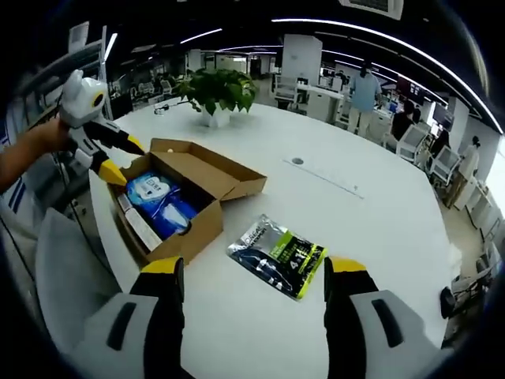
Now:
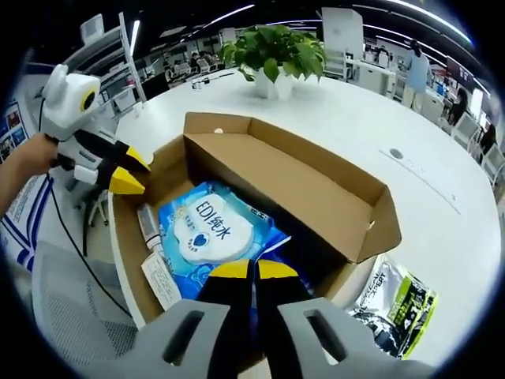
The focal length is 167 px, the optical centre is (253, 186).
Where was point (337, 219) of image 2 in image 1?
[220, 188]
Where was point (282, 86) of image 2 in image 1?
[221, 117]
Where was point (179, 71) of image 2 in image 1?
[143, 90]
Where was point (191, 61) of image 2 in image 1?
[155, 81]
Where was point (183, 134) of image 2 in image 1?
[149, 152]
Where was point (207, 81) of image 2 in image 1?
[166, 108]
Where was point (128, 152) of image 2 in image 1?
moved
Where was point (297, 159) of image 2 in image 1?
[215, 167]
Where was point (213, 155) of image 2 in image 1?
[165, 162]
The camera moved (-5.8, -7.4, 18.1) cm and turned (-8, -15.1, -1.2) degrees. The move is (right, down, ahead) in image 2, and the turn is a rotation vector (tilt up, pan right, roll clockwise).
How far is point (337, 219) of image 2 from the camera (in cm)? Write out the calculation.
Same point in image 1: (220, 188)
Lens distortion: too large to triangulate
Depth ≈ 14.3 cm
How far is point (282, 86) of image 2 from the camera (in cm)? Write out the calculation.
Same point in image 1: (221, 117)
Lens distortion: too large to triangulate
Depth ≈ 50.9 cm
